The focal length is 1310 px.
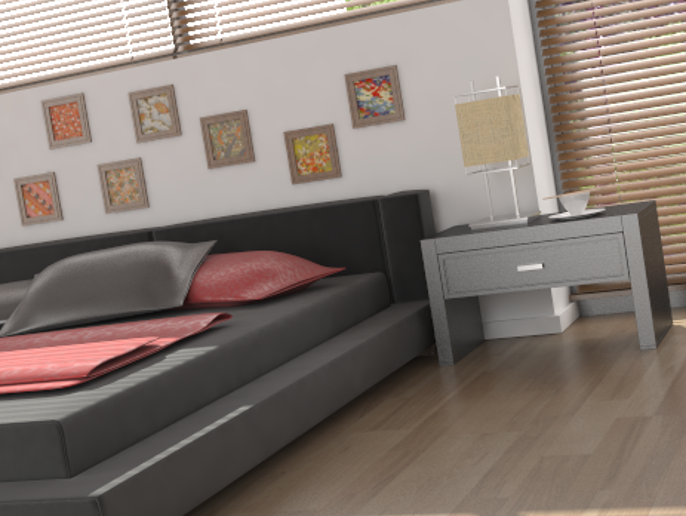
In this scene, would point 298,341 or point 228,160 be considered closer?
point 298,341

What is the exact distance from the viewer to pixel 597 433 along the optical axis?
3186mm

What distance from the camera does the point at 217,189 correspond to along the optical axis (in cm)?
506

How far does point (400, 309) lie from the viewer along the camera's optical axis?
177 inches

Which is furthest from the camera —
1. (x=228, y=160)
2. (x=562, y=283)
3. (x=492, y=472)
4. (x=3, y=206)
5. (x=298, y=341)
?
(x=3, y=206)

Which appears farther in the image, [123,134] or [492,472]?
[123,134]

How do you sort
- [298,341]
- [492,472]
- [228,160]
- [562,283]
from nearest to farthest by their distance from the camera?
1. [492,472]
2. [298,341]
3. [562,283]
4. [228,160]

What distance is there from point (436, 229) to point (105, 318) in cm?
125

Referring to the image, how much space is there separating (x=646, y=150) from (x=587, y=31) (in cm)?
48

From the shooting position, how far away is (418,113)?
4.74 metres

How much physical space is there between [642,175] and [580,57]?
48cm

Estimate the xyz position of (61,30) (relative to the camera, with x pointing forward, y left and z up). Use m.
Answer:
(5.53, 1.20, 0.97)

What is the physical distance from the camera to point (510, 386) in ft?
12.7

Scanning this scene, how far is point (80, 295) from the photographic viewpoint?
4.38 meters

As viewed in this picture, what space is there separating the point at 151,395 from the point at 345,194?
195 cm

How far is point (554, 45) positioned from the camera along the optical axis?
4.85 meters

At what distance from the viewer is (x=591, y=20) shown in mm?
4811

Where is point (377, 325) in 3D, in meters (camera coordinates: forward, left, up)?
(4.21, -0.11, -0.21)

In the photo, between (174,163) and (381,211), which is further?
(174,163)

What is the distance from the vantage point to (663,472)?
110 inches

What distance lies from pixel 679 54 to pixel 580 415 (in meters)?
1.84

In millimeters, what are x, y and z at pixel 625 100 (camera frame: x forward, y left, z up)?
(4741, -1004, 562)

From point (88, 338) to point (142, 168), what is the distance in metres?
1.50
